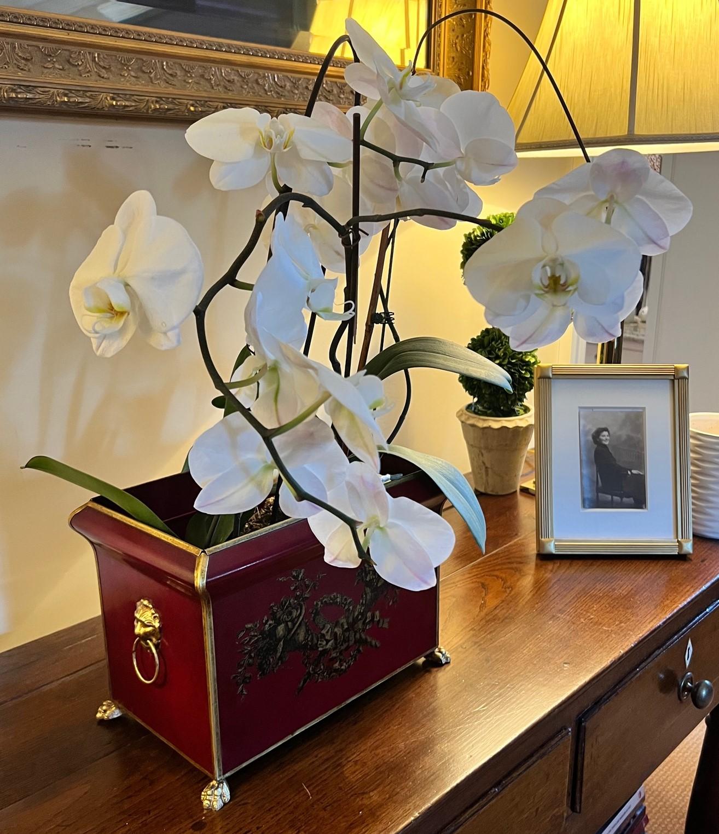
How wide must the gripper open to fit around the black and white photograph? 62 millimetres.
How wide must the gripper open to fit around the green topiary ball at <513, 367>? 87 millimetres.
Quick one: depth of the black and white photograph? 1119 millimetres.
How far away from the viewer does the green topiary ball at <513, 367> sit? 1181 millimetres.
